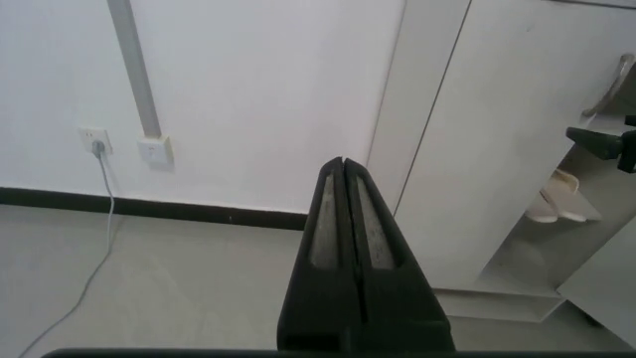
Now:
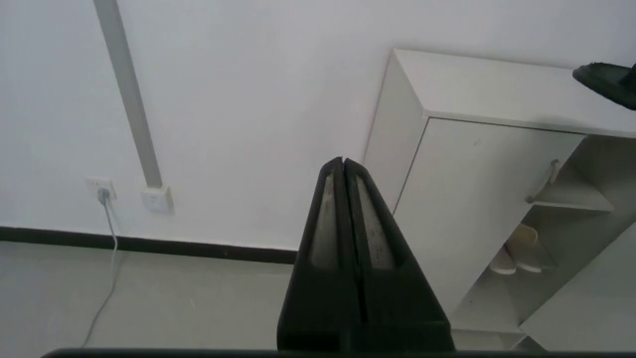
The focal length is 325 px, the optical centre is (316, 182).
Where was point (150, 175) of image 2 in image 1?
[148, 124]
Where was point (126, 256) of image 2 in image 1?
[123, 220]
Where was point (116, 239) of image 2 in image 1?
[113, 200]
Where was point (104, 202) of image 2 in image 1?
[99, 155]
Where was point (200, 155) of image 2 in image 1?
[202, 97]
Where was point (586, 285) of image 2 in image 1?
out of view
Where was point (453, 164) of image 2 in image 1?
[499, 50]
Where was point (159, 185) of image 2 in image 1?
[158, 135]
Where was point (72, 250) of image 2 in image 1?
[66, 214]
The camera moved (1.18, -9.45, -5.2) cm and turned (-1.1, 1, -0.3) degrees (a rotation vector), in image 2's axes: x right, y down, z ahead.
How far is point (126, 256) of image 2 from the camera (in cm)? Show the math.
In image 1: (123, 220)
Lens distortion: small
With the camera's turn undone = (123, 220) rotated by (1.1, -1, 0.3) degrees = (115, 213)
Shift in y = 213 - 256 = -43 px
Pixels from centre = 213 - 182 = 31 px
Depth = (focal length * move down - pixels from centre * move ahead) / shift = (325 * (-9.45) - 31 * (-5.2)) / (-43) = (-3071.25 - (-161.2)) / (-43) = -2910.05 / (-43) = 67.7 cm
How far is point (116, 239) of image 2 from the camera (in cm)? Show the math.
In image 1: (113, 200)
Lens distortion: small
With the camera's turn undone = (113, 200) rotated by (1.1, -1, 0.3) degrees = (105, 193)
Shift in y = 193 - 239 = -46 px
Pixels from centre = 193 - 182 = 11 px
Depth = (focal length * move down - pixels from centre * move ahead) / shift = (325 * (-9.45) - 11 * (-5.2)) / (-46) = (-3071.25 - (-57.2)) / (-46) = -3014.05 / (-46) = 65.5 cm
